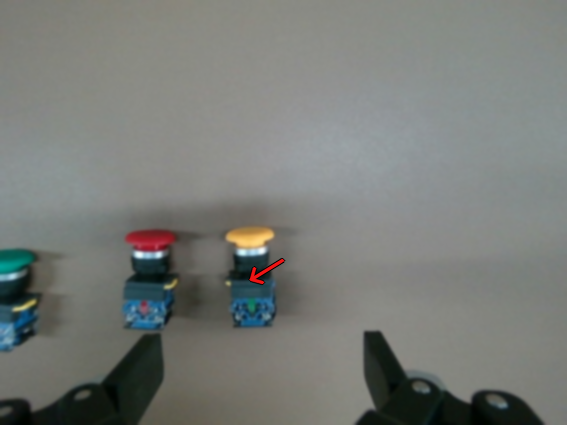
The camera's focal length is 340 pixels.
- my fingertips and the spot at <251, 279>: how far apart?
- 4 in
